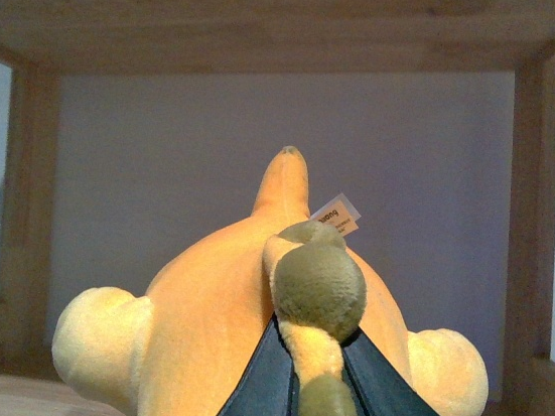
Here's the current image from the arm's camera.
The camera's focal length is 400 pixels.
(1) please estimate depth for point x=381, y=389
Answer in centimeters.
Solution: The depth is 6.6 cm.
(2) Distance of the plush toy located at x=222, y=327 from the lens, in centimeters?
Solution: The plush toy located at x=222, y=327 sits about 11.6 cm away.
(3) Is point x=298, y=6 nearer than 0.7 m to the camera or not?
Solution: Yes
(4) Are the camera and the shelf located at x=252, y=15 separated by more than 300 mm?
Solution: Yes
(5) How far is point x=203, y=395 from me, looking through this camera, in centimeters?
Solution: Approximately 10.2 cm.
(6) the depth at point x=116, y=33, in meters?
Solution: That's 0.421 m.
